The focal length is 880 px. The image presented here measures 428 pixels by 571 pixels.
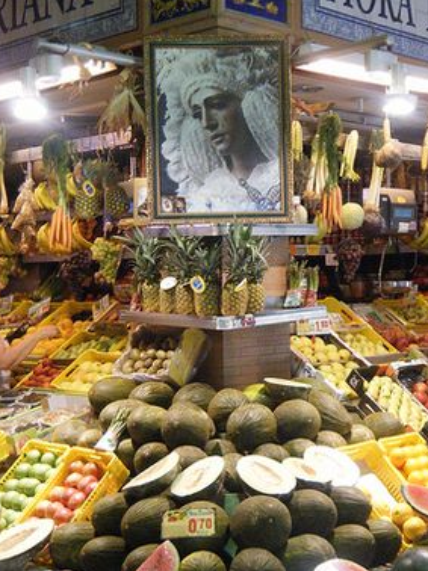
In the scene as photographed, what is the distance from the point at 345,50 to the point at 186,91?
34.1 inches

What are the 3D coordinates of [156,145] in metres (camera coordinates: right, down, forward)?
(-0.30, -0.74, 4.69)

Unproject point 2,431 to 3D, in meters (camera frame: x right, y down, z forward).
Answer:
(-1.11, 0.76, 4.72)

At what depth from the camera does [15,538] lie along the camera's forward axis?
12.1ft

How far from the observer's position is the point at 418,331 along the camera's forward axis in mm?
7383

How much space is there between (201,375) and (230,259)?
724mm

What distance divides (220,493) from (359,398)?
66.5 inches

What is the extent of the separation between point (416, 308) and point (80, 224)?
3.05 metres

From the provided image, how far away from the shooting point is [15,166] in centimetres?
781

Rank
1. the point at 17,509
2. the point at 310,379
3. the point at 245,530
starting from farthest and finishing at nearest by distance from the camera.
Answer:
the point at 310,379
the point at 17,509
the point at 245,530

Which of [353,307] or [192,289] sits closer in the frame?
[192,289]

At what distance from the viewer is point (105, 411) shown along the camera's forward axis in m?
4.48

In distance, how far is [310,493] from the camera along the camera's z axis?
138 inches

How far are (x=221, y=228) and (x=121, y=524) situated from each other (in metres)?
1.64

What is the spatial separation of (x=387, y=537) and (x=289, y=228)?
1.78 m

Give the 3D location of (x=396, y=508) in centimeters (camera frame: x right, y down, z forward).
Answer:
(82, 100, 396)

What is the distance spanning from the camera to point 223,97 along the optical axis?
4.69m

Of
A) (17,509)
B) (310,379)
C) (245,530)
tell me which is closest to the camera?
(245,530)

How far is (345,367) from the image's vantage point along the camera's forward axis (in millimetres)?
5733

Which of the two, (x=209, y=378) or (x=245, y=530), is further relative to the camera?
(x=209, y=378)

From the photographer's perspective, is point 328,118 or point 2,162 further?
point 2,162

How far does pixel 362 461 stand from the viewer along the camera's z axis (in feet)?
13.9

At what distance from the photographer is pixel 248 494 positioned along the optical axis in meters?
3.54
